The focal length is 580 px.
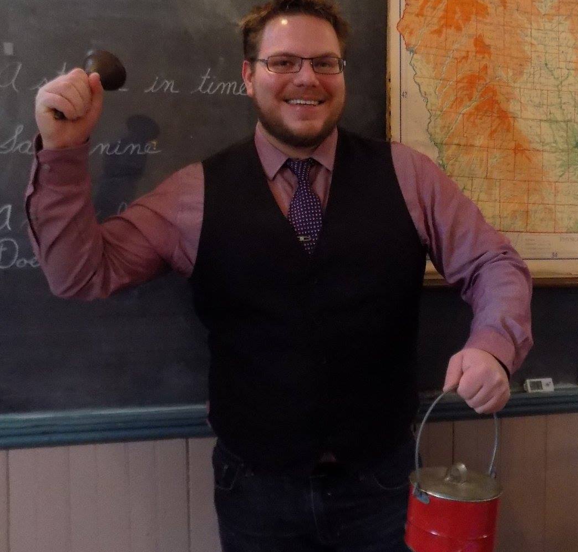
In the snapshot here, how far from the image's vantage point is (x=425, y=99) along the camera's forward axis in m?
1.32

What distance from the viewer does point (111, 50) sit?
1.22 metres

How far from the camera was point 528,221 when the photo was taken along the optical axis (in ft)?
4.55

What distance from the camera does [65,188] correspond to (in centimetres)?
92

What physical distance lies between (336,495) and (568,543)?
2.65ft

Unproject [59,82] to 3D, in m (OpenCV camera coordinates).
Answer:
(-0.36, -0.30, 0.91)

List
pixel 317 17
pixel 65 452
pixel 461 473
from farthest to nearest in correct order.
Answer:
pixel 65 452 > pixel 317 17 > pixel 461 473

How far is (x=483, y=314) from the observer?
3.17 ft

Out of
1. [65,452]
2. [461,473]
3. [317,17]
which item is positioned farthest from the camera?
[65,452]

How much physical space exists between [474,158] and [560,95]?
0.27 m

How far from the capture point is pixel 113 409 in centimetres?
127

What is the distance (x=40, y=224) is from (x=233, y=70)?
57cm

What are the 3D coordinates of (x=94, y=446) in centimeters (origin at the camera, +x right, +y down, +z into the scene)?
(-42, 37, 127)

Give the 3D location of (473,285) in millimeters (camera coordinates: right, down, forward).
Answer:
(339, 17, 1053)

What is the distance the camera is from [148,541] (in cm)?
130

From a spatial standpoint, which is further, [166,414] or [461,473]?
[166,414]

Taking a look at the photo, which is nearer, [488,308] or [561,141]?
[488,308]

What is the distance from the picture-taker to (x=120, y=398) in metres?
1.28

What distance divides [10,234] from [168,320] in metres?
0.37

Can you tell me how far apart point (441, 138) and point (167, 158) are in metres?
0.62

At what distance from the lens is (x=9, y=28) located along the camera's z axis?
1.18 meters

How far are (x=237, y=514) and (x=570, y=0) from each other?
54.9 inches

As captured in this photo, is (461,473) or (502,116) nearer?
(461,473)
